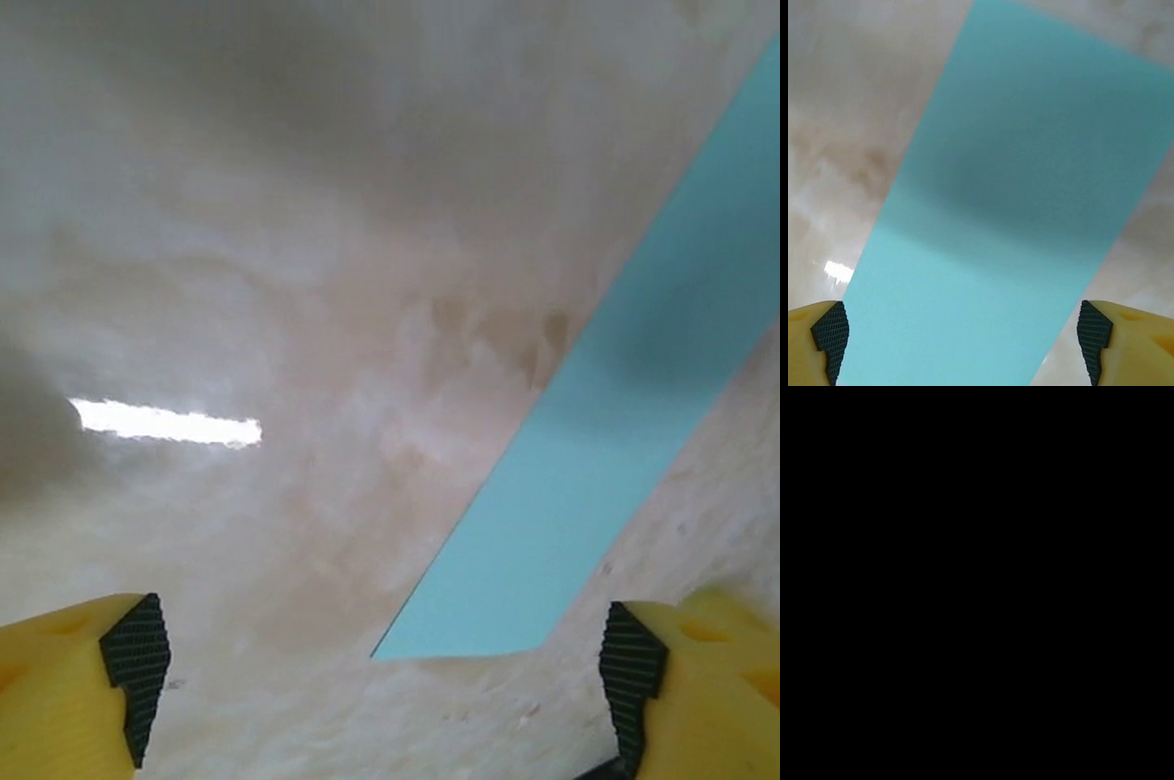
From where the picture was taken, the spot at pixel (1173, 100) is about 0.128 m away.
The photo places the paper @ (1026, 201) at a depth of 0.136 m.
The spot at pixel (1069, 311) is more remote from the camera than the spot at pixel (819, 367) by 0.062 m.
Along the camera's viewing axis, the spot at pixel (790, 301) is 0.147 m out.
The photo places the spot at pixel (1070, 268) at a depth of 0.138 m.
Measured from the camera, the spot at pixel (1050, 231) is 0.137 m away.
